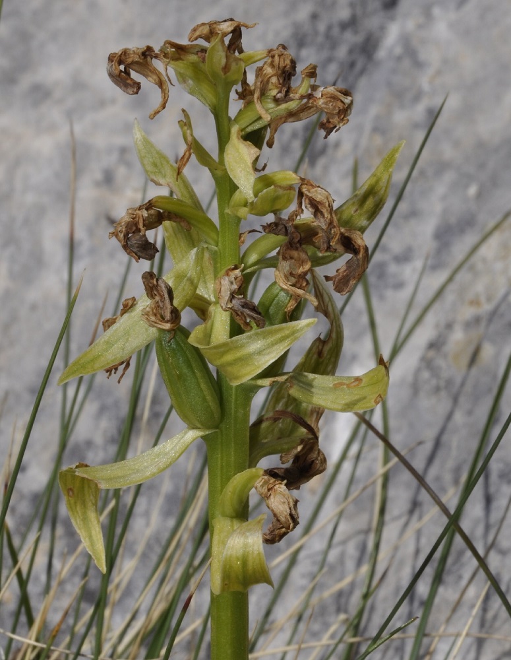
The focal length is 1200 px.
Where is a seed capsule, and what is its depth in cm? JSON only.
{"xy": [188, 379], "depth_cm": 17.5}
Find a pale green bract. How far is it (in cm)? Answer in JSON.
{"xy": [115, 477], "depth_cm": 17.7}
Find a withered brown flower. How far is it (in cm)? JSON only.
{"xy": [140, 66], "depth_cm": 18.0}
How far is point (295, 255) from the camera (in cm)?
17.4
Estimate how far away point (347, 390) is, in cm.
17.4
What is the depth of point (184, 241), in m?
0.190
